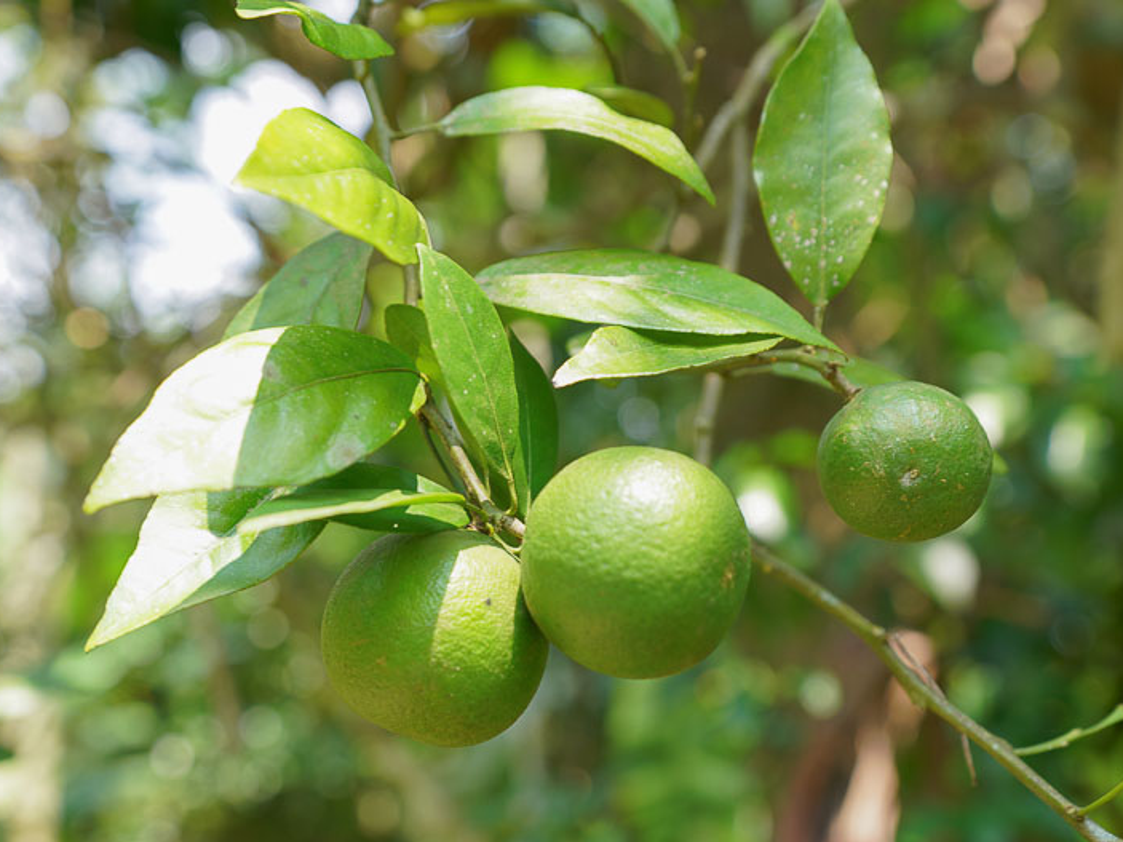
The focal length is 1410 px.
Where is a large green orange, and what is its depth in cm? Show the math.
Position in the image: (634, 561)
Endpoints: (615, 449), (655, 676)
Apparent size = √((655 - 615)² + (676 - 449)²) = 230 px
Actual size ≈ 5.1 cm
Distance from the camera = focal length × actual size / apparent size = 1410 × 5.1 / 230 = 31.3 cm
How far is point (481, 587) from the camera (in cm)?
32.4
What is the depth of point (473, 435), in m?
0.319
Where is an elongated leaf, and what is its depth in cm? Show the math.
Position in the image: (642, 294)
Endpoints: (476, 275), (834, 345)
Apparent size = √((834 - 476)² + (345 - 275)²) = 365 px
Actual size ≈ 8.5 cm
Distance from the camera = focal length × actual size / apparent size = 1410 × 8.5 / 365 = 32.8 cm
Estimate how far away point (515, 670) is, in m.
0.329
